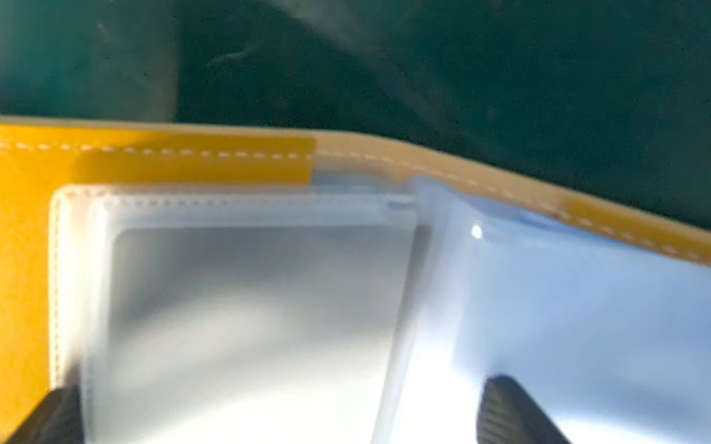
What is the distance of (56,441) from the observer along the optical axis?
0.288ft

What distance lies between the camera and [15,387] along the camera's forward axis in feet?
0.306

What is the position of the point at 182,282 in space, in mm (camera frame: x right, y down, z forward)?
(-27, 8, 89)

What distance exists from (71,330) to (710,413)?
0.102 m

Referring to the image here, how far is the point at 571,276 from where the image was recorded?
9.8 centimetres

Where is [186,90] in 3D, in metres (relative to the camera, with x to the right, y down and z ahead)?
(-0.035, -0.025, 0.109)

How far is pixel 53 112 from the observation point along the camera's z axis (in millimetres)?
119

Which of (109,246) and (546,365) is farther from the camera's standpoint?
(546,365)

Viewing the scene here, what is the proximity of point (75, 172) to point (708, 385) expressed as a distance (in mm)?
103

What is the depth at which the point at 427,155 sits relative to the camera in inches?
4.10

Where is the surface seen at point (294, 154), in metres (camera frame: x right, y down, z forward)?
(-0.010, -0.011, 0.092)

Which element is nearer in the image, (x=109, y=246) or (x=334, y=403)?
(x=109, y=246)

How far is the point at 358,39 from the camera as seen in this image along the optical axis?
3.86 inches

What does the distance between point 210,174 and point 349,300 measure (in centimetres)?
3.1

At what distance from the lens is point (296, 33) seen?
3.91 inches

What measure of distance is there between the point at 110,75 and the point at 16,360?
54 mm

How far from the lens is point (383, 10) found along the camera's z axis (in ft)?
0.311

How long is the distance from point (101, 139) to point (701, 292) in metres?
0.094

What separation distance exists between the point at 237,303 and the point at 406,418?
0.039 meters

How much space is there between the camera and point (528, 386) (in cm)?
10.6
